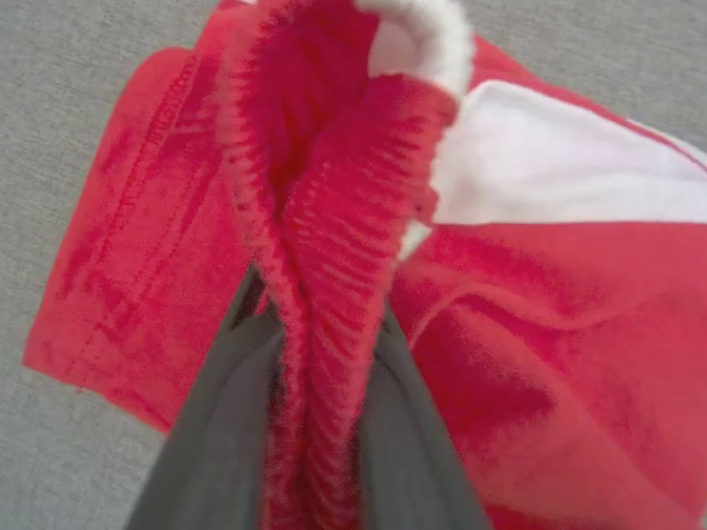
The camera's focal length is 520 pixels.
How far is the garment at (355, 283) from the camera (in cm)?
15.1
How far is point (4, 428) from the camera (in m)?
0.180
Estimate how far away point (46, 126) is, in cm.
18.0
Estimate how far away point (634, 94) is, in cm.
14.8
